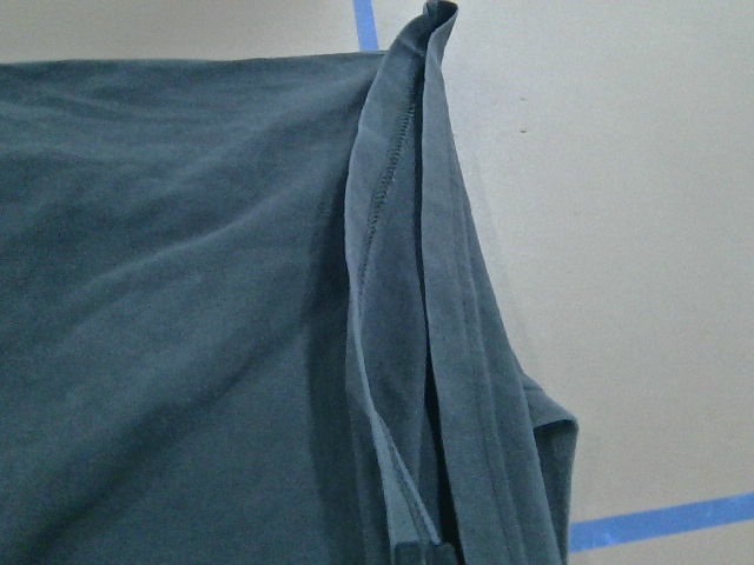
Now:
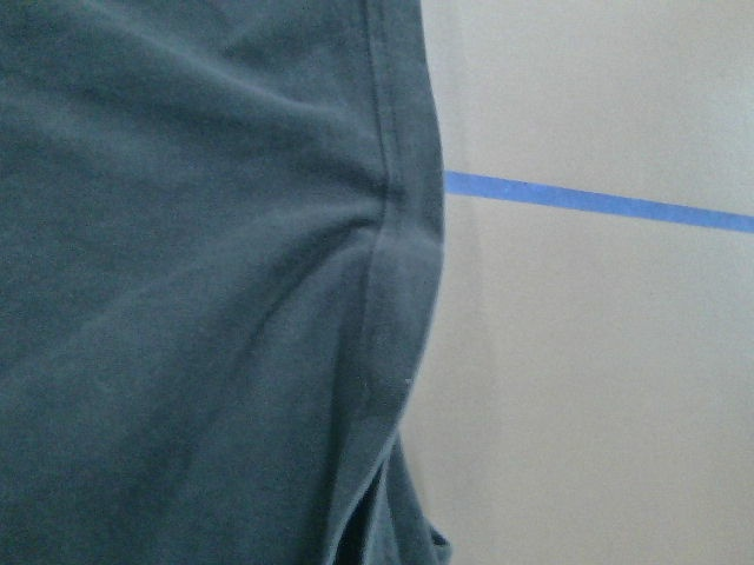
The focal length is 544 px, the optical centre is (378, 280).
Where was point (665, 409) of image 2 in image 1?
out of view
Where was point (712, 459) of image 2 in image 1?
out of view
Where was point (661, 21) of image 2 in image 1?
out of view
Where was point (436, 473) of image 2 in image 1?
out of view
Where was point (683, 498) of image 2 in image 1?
out of view
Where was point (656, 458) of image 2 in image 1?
out of view
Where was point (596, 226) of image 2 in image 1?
out of view
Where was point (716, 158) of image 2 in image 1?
out of view
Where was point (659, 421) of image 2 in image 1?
out of view
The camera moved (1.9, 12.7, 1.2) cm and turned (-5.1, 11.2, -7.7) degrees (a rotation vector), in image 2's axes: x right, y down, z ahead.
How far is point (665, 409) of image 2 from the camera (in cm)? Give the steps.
In image 1: out of view, so can't triangulate
Depth by eye ~ 23.9 cm
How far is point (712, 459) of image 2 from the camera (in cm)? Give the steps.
In image 1: out of view, so can't triangulate
Depth by eye ~ 24.3 cm
